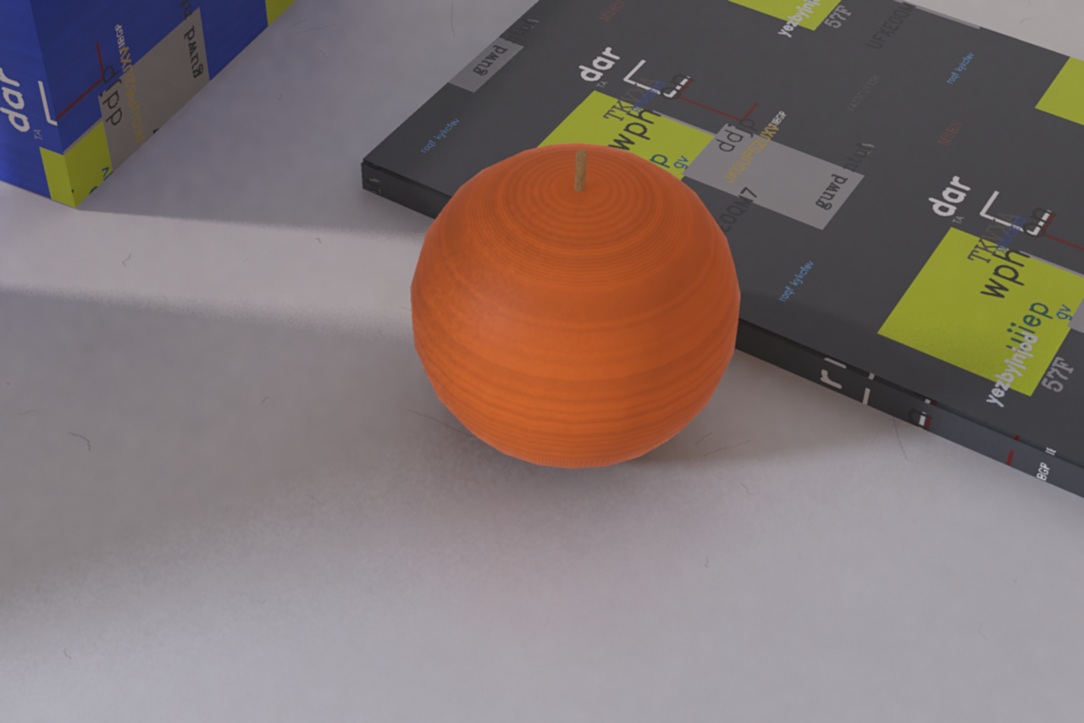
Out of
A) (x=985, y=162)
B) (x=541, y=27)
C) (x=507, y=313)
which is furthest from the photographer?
(x=541, y=27)

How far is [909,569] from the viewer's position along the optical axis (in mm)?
421

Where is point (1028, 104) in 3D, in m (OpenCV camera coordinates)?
(0.147, -0.078, 0.533)

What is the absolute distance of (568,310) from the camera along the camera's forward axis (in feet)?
1.280

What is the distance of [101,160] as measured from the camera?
510 millimetres

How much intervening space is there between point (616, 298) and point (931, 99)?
187 millimetres

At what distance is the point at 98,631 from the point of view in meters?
0.403

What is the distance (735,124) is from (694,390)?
0.459 ft

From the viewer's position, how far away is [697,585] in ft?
1.365

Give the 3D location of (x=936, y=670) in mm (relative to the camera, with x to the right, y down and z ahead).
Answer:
(89, 70, 400)

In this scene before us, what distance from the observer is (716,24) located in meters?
0.560

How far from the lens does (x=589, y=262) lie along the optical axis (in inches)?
15.43

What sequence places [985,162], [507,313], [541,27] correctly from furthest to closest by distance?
[541,27] → [985,162] → [507,313]

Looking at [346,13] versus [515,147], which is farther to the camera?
[346,13]

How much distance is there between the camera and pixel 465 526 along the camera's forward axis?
427 mm

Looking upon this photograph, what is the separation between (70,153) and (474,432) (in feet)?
0.514

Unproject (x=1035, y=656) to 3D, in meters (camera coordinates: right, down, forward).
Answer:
(0.113, 0.067, 0.404)

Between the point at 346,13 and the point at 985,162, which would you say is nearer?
the point at 985,162

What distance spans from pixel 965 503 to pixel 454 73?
21.9 centimetres

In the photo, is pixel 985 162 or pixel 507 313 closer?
pixel 507 313

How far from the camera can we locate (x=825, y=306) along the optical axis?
0.469m

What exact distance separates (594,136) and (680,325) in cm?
13.5

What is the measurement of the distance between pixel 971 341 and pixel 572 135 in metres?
0.133
